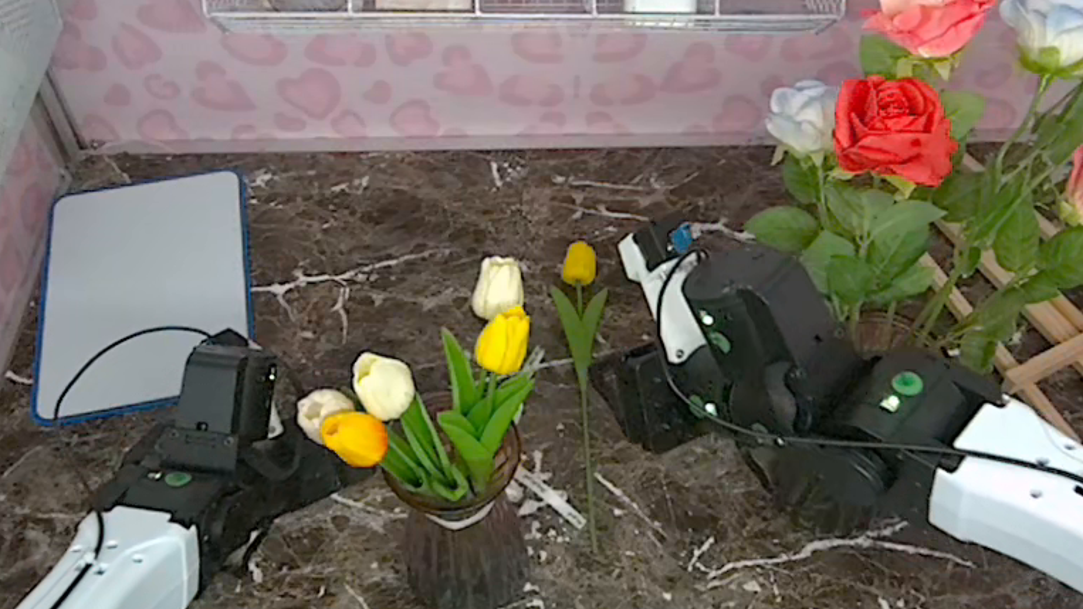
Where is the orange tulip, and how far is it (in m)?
(352, 437), 0.649 m
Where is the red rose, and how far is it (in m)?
(897, 128), 0.673 m
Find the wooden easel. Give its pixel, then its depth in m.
(1080, 334), 1.022 m
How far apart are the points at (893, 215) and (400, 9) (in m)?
0.47
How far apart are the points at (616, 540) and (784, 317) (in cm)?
42.5
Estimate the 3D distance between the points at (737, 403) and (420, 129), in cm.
71.1
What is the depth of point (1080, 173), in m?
0.72
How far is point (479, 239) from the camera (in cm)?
114.5
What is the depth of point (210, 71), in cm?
120.1
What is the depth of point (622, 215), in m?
1.17
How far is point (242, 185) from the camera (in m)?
1.20
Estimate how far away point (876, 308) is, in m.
0.79
